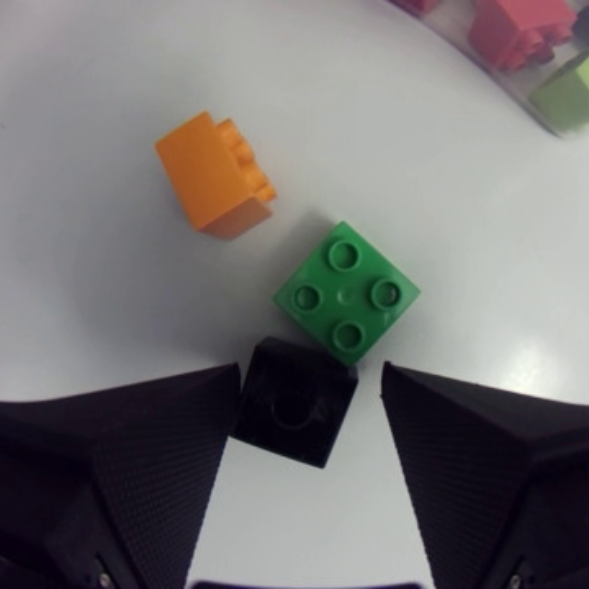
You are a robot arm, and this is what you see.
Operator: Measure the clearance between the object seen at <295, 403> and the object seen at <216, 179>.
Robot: 3.3 centimetres
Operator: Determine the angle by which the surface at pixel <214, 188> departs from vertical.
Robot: 88°
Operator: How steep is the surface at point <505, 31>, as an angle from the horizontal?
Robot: 89°
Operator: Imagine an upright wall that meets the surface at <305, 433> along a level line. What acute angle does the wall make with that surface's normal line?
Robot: 1°
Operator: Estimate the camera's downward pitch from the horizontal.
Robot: 82°
